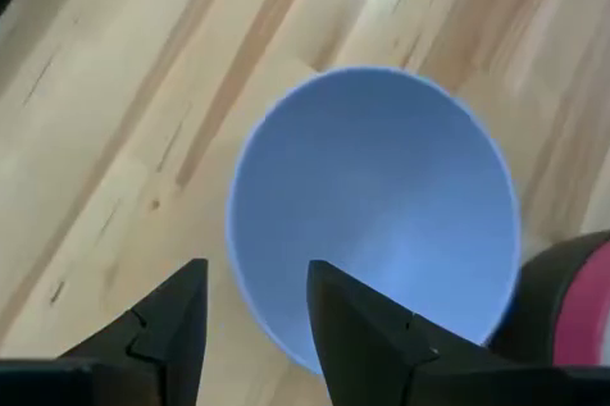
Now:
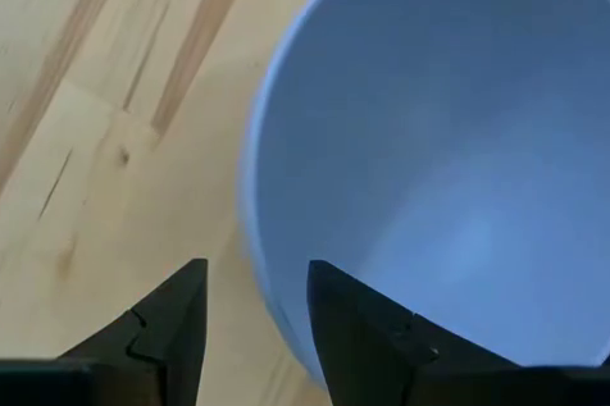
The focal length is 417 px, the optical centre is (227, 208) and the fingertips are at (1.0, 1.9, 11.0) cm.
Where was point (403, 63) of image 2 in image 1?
[345, 144]
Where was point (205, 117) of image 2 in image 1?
[213, 177]
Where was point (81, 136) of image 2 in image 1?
[128, 188]
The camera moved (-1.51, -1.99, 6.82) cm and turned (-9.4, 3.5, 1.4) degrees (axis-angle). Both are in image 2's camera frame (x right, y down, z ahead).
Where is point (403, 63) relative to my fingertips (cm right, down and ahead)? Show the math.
Same point in image 1: (345, 144)
Lens distortion: small
Without the rotation = (345, 144) rotated by (9.4, -3.5, -1.4) degrees = (320, 70)
Parallax in x = 320 - 403 = -83 px
Pixels from centre = 320 - 227 = 93 px
Depth = (focal length * move right - pixels from centre * move ahead) / parallax = (417 * (-1.51) - 93 * 6.82) / (-83) = (-629.67 - 634.26) / (-83) = -1263.93 / (-83) = 15.2 cm
Right of the camera = (x - centre x) * depth / focal length = (403 - 227) * 15.2 / 417 = 6.4 cm
Down from the camera = (y - centre y) * depth / focal length = (63 - 208) * 15.2 / 417 = -5.3 cm
Offset = (right, down, depth) - fingertips = (6.4, -5.3, 15.2) - (1.0, 1.9, 11.0) = (5.4, -7.2, 4.2) cm
If I closed now, would that point be between the fingertips? no
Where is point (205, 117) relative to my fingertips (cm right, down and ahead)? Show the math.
Same point in image 1: (213, 177)
Lens distortion: small
Without the rotation = (213, 177) rotated by (9.4, -3.5, -1.4) degrees = (185, 107)
Parallax in x = 185 - 205 = -20 px
Pixels from centre = 185 - 227 = -42 px
Depth = (focal length * move right - pixels from centre * move ahead) / parallax = (417 * (-1.51) - (-42) * 6.82) / (-20) = (-629.67 - (-286.44)) / (-20) = -343.23 / (-20) = 17.2 cm
Right of the camera = (x - centre x) * depth / focal length = (205 - 227) * 17.2 / 417 = -0.9 cm
Down from the camera = (y - centre y) * depth / focal length = (117 - 208) * 17.2 / 417 = -3.8 cm
Offset = (right, down, depth) - fingertips = (-0.9, -3.8, 17.2) - (1.0, 1.9, 11.0) = (-1.9, -5.7, 6.2) cm
If I closed now, would that point be between the fingertips? no
